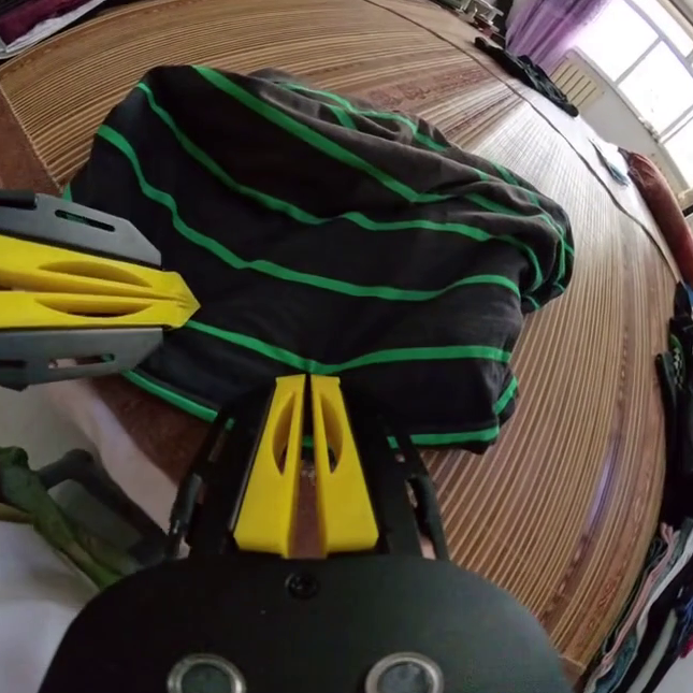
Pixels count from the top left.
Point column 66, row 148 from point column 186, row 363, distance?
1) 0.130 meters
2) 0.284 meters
2)
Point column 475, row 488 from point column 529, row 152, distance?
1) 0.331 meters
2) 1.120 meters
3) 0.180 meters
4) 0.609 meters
4)
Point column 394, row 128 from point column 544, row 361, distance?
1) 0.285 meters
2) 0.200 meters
1)
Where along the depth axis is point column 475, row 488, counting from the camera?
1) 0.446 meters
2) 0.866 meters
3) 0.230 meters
3)
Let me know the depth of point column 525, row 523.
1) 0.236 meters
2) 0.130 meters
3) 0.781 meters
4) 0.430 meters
1)
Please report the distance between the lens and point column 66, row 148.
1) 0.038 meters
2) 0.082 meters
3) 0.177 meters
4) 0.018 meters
3)
